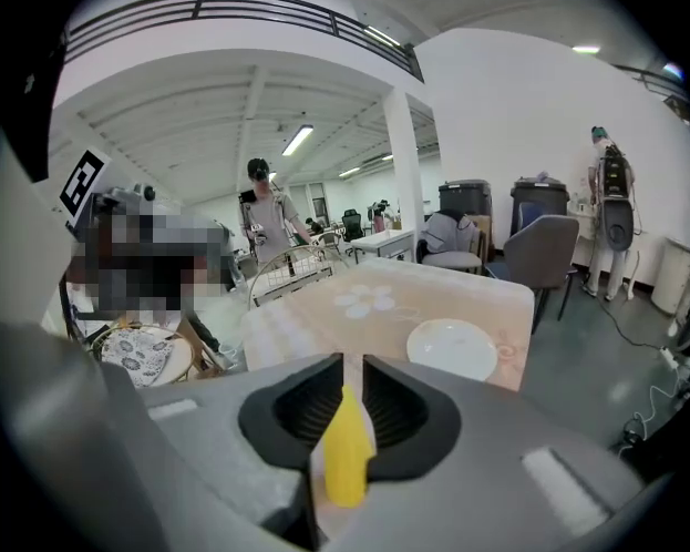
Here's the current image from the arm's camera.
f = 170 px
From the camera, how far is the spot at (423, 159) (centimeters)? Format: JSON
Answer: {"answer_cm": 414.5}
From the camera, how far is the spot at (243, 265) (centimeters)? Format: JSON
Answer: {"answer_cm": 311.1}
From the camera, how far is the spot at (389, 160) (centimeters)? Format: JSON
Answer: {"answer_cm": 428.0}
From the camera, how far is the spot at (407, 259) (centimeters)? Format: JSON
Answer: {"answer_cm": 220.8}
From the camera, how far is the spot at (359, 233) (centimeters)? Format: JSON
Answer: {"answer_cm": 413.8}
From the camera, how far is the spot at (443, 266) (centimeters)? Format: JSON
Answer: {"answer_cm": 105.4}
